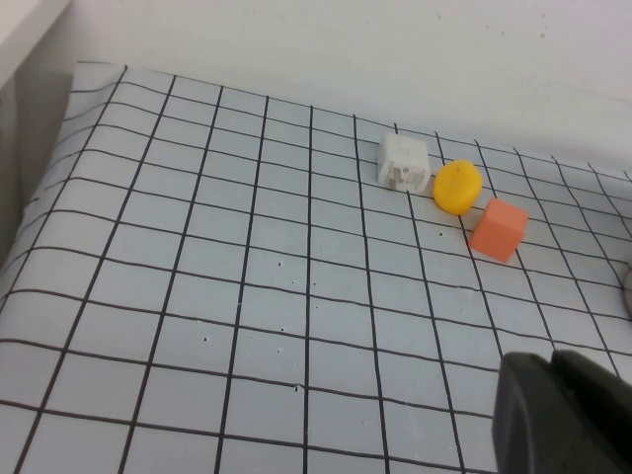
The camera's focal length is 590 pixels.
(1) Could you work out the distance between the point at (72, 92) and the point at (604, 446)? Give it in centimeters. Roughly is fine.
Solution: about 59 centimeters
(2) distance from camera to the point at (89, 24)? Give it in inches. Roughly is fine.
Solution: about 24 inches
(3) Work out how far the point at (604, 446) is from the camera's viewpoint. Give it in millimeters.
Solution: about 79 millimeters
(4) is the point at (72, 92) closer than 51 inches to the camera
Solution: yes
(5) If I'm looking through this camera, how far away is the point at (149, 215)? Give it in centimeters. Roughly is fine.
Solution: about 45 centimeters
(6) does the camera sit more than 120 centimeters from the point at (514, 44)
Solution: no
